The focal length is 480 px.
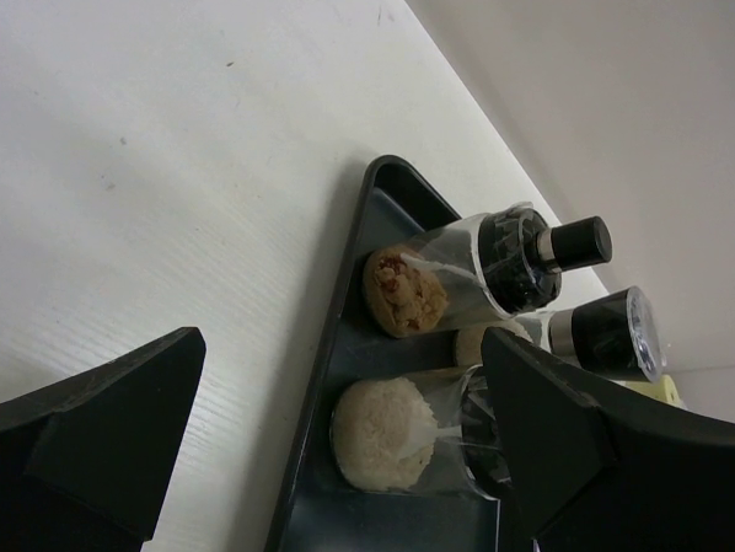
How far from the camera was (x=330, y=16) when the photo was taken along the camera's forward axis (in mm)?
365

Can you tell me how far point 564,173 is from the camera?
614mm

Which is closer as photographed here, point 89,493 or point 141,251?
point 89,493

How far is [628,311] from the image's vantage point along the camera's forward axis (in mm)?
292

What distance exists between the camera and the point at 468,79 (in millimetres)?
538

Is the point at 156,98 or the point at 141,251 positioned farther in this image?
the point at 156,98

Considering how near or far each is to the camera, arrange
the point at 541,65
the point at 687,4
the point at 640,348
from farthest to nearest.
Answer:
1. the point at 541,65
2. the point at 687,4
3. the point at 640,348

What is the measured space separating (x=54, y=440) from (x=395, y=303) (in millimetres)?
232

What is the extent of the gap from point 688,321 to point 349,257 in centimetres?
72.2

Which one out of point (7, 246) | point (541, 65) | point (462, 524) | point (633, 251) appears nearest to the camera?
point (7, 246)

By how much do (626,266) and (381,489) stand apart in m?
0.606

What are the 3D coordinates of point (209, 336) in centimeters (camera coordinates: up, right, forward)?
(-2.9, -7.5, 22.5)

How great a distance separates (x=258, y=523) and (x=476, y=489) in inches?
3.99

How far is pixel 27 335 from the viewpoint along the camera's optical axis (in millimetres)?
170

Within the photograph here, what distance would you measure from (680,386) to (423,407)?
0.871 m

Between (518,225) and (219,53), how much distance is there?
193 mm

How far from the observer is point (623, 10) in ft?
1.477

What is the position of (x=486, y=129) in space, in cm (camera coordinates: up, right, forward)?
(16.2, 13.1, 53.6)

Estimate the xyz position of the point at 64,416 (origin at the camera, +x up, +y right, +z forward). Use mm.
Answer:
(-25, -54, 83)

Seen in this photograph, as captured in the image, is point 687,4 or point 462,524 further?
point 687,4

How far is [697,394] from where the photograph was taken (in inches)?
33.94

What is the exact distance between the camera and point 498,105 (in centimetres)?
56.6

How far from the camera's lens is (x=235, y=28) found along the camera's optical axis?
11.31 inches
